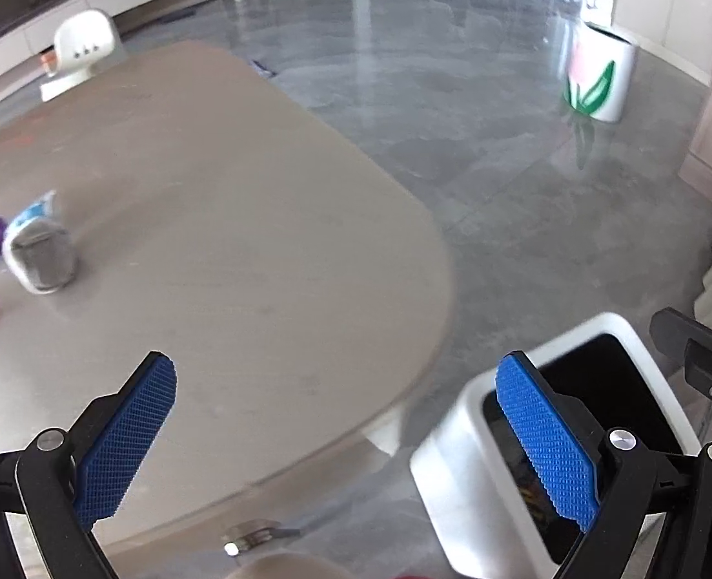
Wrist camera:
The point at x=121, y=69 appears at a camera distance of 19 inches.
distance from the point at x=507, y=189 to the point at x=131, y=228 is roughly 32 inches
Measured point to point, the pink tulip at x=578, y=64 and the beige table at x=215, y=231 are 51 inches apart.
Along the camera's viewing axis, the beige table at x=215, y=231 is 10 inches out.
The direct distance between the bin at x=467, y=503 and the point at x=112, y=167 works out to 19 inches.
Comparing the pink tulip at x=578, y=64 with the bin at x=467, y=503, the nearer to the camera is the bin.
